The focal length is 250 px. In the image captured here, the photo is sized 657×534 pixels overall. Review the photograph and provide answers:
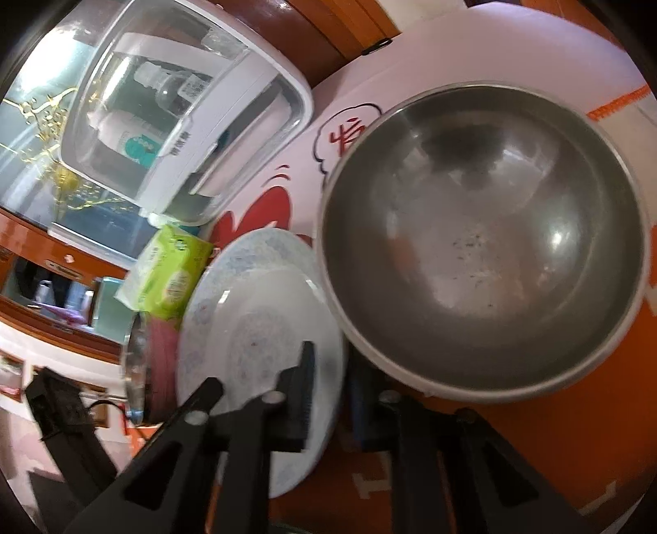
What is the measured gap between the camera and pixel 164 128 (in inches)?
8.15

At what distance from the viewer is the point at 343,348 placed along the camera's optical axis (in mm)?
104

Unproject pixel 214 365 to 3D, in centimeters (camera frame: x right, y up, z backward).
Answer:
(-9.6, -6.8, -18.5)

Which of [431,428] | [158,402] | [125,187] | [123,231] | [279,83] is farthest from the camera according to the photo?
[123,231]

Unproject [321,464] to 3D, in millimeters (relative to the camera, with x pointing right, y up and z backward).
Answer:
(-4, -103, -115)

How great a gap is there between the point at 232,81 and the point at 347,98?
0.409 ft

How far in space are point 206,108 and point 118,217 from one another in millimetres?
451

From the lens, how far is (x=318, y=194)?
190 mm

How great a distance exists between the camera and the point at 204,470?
0.155ft

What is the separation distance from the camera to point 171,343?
19.5 cm

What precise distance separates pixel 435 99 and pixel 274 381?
0.169 meters

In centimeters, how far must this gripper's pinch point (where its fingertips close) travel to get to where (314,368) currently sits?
2.8

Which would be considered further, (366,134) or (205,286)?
(205,286)

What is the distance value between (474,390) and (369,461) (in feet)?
0.289

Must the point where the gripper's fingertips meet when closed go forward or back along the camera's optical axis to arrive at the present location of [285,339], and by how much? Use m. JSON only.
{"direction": "forward", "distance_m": 0.020}

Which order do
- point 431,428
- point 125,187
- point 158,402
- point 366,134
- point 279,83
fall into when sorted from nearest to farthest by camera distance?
point 431,428 < point 366,134 < point 158,402 < point 279,83 < point 125,187

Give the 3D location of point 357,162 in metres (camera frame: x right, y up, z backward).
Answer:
(0.011, 0.048, -0.091)

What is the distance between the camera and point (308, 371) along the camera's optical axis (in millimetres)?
95

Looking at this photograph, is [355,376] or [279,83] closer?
[355,376]

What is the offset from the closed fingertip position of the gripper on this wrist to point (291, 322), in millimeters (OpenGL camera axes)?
(-24, 13, -21)

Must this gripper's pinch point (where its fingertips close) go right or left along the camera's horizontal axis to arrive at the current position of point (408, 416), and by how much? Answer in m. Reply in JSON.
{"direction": "right", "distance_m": 0.023}

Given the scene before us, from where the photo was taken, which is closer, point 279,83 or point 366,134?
point 366,134

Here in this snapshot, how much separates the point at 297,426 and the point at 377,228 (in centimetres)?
7.6

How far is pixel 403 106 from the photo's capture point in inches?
3.20

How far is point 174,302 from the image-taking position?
0.835 feet

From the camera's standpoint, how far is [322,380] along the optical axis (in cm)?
12.1
